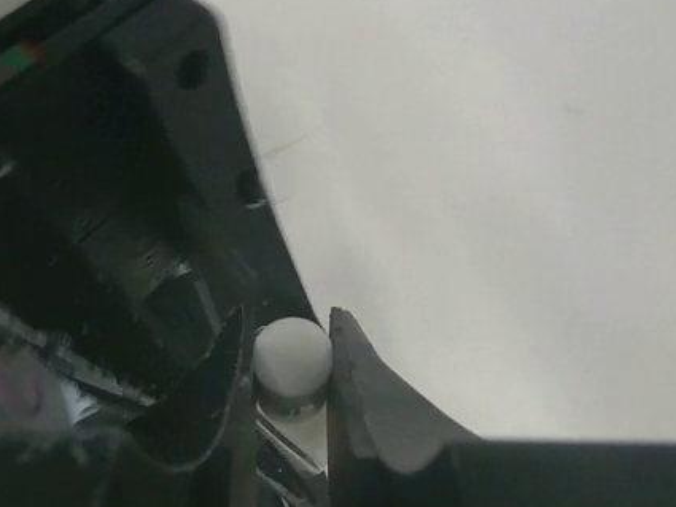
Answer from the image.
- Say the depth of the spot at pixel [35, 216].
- 4.2 inches
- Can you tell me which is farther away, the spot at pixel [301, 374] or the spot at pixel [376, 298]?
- the spot at pixel [376, 298]
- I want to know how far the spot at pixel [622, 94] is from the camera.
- 17.9 inches
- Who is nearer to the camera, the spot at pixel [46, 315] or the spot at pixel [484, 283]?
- the spot at pixel [46, 315]
